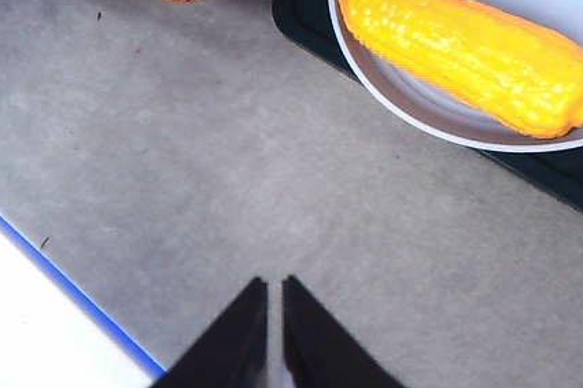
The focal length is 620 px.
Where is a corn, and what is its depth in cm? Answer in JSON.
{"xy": [515, 69], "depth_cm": 27.9}
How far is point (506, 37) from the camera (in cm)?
28.6
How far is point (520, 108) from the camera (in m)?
0.279
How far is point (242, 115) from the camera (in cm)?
37.6
